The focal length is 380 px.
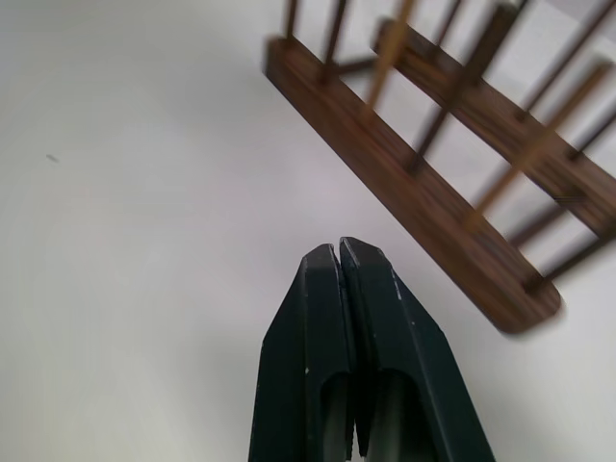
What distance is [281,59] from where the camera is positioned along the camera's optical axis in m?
0.214

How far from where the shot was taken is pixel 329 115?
0.648ft

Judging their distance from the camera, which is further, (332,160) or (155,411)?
(332,160)

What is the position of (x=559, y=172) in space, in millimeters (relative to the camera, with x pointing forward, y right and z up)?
(206, 140, 32)

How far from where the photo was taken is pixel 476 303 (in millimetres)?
163

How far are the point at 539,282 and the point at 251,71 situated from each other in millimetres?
194

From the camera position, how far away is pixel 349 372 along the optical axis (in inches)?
2.35

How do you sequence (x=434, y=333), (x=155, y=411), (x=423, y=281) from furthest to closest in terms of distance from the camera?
1. (x=423, y=281)
2. (x=155, y=411)
3. (x=434, y=333)

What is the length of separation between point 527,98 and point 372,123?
5.47 inches

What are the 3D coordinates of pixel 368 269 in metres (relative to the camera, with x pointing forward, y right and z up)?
(0.077, 0.013, -0.008)

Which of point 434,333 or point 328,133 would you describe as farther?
point 328,133

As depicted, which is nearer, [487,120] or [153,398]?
[153,398]

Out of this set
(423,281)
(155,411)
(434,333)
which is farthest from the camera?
(423,281)

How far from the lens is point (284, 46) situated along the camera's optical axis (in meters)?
0.223

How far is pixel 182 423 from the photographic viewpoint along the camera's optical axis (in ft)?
0.393

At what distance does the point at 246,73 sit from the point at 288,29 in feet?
0.117

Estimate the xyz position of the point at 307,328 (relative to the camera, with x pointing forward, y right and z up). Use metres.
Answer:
(0.065, 0.001, -0.017)

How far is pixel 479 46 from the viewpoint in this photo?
0.454ft

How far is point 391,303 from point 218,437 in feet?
0.273

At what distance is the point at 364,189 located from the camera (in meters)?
0.193

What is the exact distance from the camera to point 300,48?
226 millimetres

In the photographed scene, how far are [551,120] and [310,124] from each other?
118mm

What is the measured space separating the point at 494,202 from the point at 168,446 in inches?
5.87
